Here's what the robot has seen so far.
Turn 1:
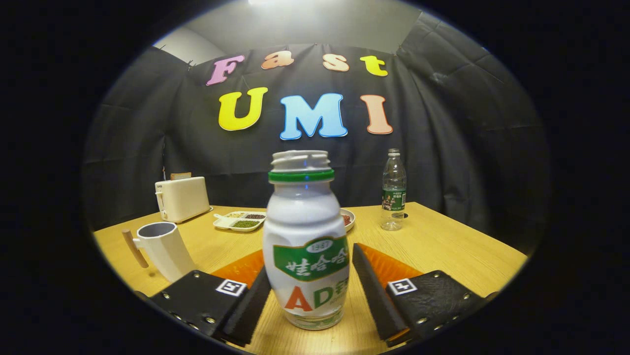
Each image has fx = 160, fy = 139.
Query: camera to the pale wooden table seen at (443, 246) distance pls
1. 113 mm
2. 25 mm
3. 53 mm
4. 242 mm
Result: 4
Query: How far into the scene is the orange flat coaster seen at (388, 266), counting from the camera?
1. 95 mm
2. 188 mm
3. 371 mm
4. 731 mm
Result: 1
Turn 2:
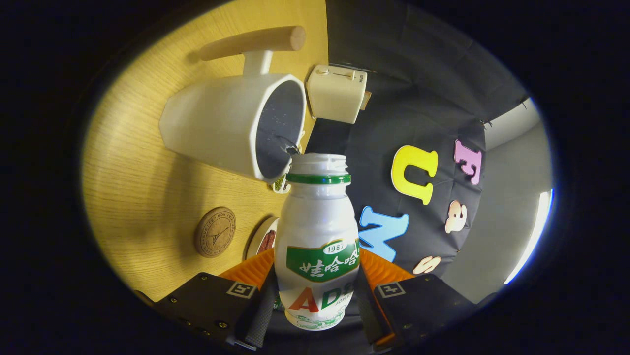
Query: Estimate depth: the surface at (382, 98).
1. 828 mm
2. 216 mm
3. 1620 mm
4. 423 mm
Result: 1
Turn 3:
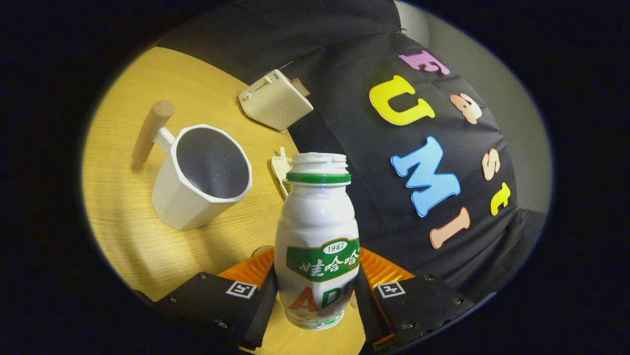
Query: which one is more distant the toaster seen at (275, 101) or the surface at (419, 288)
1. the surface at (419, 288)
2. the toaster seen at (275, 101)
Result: 2
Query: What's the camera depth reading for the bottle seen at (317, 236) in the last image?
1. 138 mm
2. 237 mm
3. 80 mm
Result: 3
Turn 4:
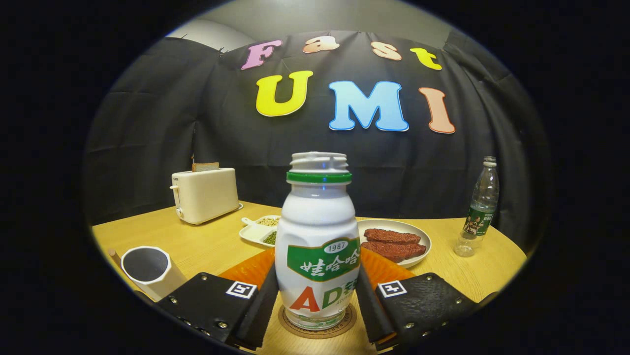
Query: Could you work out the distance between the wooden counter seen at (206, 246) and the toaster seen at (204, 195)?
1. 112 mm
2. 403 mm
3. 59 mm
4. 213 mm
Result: 4
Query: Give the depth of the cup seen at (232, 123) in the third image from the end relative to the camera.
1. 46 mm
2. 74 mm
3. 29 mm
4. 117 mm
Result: 2
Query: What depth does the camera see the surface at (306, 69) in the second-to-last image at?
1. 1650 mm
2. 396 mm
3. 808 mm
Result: 3
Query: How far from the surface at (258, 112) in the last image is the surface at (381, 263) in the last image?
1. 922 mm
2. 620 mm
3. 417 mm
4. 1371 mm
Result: 1
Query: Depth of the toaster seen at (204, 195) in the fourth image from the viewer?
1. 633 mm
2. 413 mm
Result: 2
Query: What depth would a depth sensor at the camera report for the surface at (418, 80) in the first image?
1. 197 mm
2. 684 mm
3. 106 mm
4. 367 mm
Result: 2
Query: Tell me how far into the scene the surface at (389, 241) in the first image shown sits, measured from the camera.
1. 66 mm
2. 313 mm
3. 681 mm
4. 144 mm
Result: 2
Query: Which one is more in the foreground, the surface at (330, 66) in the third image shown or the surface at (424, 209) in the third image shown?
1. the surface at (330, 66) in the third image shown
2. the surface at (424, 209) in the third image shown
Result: 2
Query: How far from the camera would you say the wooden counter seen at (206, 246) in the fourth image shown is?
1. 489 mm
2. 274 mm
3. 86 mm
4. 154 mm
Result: 2
